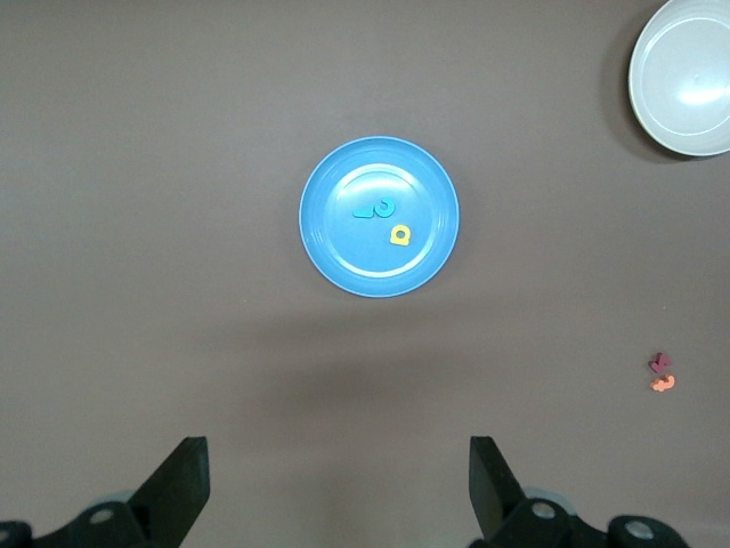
**I need the width of the blue plate. (in inches) Round it.**
8

